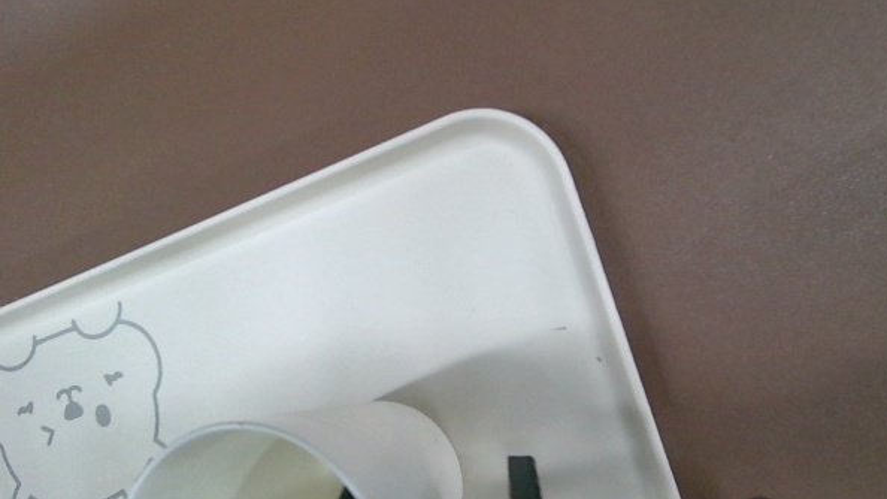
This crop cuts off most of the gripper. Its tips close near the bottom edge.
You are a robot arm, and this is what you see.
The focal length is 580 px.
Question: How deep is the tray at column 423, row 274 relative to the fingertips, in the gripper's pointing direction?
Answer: 2.2 inches

